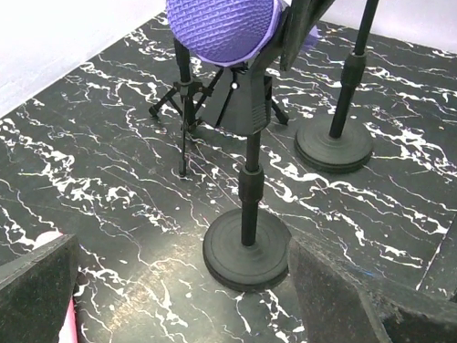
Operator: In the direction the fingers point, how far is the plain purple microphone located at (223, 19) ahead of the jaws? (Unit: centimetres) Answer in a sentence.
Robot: In the gripper's forward direction, the gap from the tips to the plain purple microphone located at (223, 19) measures 8 cm.
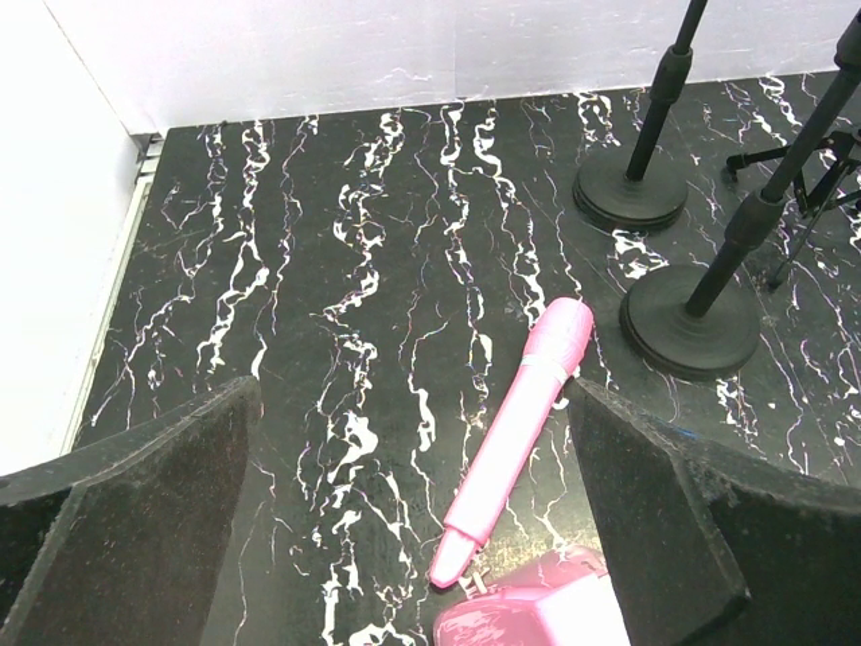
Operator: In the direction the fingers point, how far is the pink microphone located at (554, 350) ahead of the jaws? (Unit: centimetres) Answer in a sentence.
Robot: In the gripper's forward direction, the gap from the tips to the pink microphone located at (554, 350) measures 16 cm.
